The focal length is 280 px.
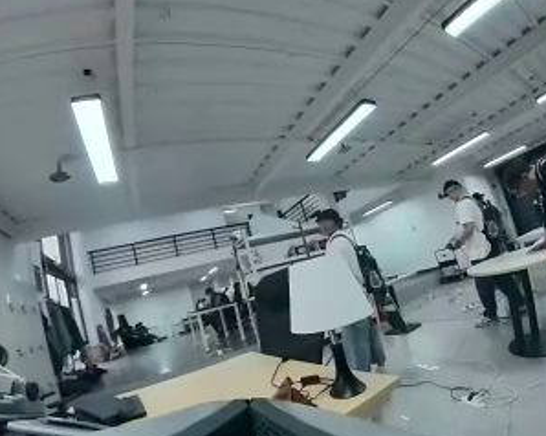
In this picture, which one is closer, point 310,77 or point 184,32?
point 184,32

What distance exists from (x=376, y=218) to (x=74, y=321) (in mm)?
5771

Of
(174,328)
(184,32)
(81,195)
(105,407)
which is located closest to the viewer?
(105,407)

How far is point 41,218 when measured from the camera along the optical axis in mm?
3296

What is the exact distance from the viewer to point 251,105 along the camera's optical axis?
2857 millimetres

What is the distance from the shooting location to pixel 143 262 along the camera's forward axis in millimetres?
4180

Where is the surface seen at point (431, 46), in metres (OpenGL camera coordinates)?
(1.631, 1.810, -2.541)

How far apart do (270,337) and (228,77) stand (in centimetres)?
217.2

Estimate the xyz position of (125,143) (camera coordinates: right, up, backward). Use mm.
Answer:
(-1364, 733, -2415)

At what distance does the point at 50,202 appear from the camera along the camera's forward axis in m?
3.106

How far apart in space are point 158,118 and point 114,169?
0.652m

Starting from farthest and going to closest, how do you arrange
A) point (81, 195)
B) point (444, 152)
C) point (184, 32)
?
point (444, 152)
point (81, 195)
point (184, 32)

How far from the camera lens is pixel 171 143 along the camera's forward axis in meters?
2.968

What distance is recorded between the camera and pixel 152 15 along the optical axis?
1560 millimetres

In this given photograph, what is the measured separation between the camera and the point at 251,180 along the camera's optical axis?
4594mm

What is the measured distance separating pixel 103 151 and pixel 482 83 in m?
4.307

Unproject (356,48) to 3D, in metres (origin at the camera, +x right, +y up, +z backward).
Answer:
(0.759, 1.551, -2.370)

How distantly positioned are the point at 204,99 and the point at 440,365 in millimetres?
3212

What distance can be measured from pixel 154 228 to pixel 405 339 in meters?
4.103

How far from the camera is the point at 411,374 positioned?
2054mm

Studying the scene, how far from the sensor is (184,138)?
3034 mm

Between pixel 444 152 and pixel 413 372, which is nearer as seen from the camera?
pixel 413 372

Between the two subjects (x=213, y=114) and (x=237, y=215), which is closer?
(x=213, y=114)
